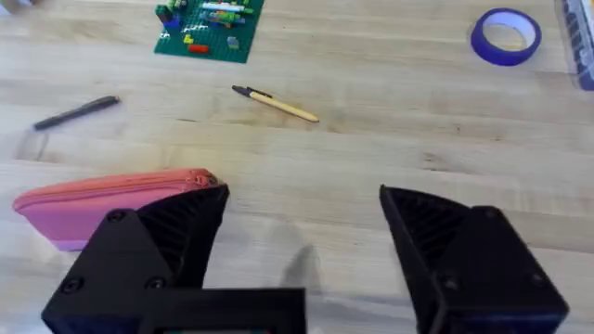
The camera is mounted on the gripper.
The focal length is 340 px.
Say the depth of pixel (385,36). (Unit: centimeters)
Approximately 56.4 cm.
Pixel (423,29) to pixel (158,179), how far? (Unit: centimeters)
About 47.5 cm.
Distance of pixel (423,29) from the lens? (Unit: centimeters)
I'd say 56.7 cm.
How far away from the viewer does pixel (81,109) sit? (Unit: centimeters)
52.9 cm or so.
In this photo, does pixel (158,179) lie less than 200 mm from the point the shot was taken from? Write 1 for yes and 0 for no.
0
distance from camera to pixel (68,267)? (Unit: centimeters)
Close to 44.5 cm.
